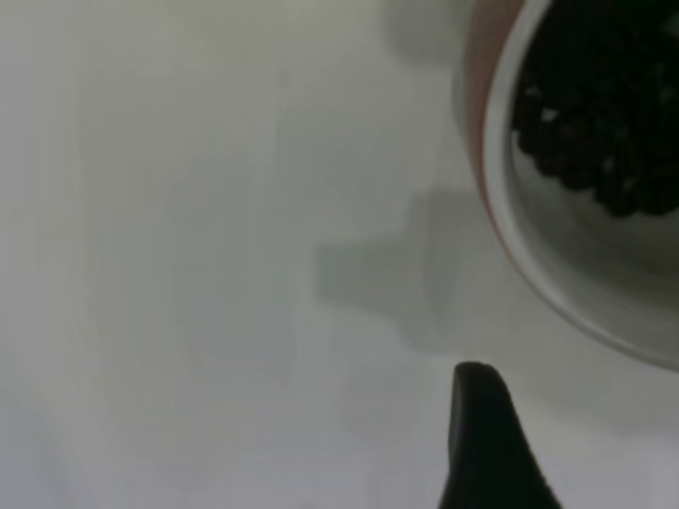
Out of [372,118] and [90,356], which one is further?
[90,356]

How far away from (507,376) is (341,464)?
0.079 m

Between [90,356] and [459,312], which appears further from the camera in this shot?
[90,356]

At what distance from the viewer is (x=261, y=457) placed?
0.268m

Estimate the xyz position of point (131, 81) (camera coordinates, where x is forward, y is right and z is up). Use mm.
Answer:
(215, -71, 60)

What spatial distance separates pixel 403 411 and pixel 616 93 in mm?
131

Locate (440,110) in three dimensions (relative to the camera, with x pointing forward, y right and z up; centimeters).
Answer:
(19.5, 2.8, 4.6)

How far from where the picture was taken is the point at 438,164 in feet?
0.663

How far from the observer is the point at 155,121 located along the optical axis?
0.219 meters

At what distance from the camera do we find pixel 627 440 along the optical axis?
0.225m

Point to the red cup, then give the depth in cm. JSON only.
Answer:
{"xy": [499, 203], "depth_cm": 18.9}

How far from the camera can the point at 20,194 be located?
245 mm

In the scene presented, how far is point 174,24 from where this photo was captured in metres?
0.204

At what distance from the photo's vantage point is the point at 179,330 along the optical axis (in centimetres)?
25.2

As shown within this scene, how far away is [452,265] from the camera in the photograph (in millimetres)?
214

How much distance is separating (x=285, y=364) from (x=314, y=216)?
62mm

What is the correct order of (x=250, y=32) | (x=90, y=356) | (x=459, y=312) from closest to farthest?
1. (x=250, y=32)
2. (x=459, y=312)
3. (x=90, y=356)

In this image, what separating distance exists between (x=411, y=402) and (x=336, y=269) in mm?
58
